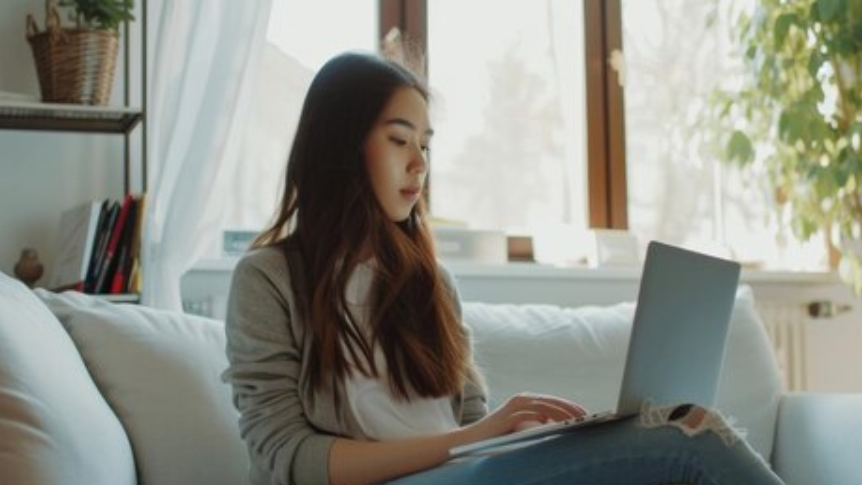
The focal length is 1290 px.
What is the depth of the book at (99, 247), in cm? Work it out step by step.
Edge pixels: (112, 200), (88, 293)
True size ≈ 17.1 cm
Apparent size = sqrt((112 - 88)^2 + (293 - 200)^2) = 96 px
Distance from the camera = focal length * true size / apparent size = 1290 * 17.1 / 96 = 229.8 cm
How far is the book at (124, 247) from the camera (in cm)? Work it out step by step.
Edge pixels: (140, 197), (114, 294)
True size ≈ 18.1 cm
Apparent size = sqrt((140 - 114)^2 + (294 - 197)^2) = 100 px
Distance from the camera = focal length * true size / apparent size = 1290 * 18.1 / 100 = 233.5 cm
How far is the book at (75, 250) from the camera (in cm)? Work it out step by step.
Edge pixels: (87, 202), (62, 287)
True size ≈ 16.1 cm
Apparent size = sqrt((87 - 62)^2 + (287 - 202)^2) = 89 px
Distance from the camera = focal length * true size / apparent size = 1290 * 16.1 / 89 = 233.4 cm
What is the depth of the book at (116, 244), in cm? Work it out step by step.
Edge pixels: (131, 196), (100, 293)
True size ≈ 18.4 cm
Apparent size = sqrt((131 - 100)^2 + (293 - 196)^2) = 102 px
Distance from the camera = focal length * true size / apparent size = 1290 * 18.4 / 102 = 232.7 cm
